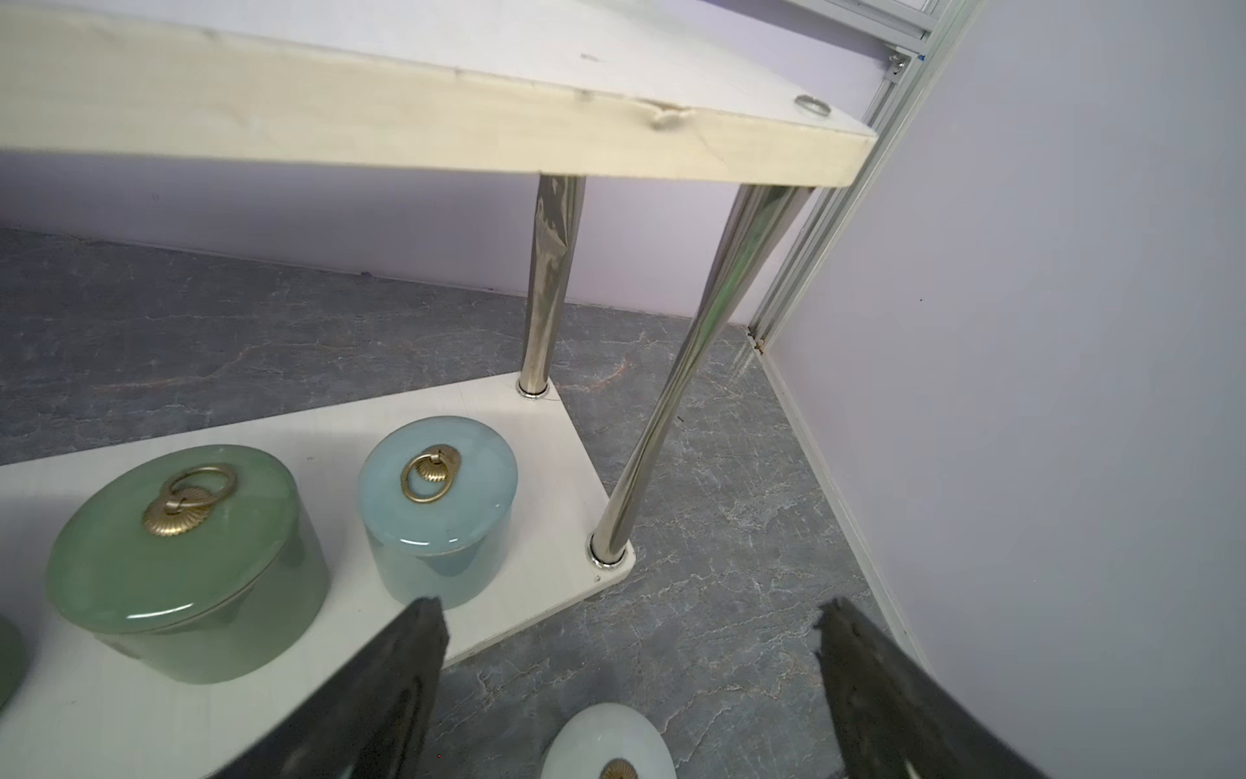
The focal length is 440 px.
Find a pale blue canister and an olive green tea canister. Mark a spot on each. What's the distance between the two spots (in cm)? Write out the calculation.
Pale blue canister: pixel (439, 477), depth ≈ 22.8 cm
Olive green tea canister: pixel (188, 569), depth ≈ 17.9 cm
Gap across the image ≈ 8.6 cm
Depth gap = 22.8 - 17.9 = 4.9 cm
Distance = √(gap across the image² + depth gap²) = √(8.6² + 4.9²) = 9.9 cm
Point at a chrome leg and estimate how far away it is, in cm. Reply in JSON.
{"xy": [768, 206], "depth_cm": 14.5}
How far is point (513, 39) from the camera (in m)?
0.091
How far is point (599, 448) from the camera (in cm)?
47.7
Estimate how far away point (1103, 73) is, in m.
0.345
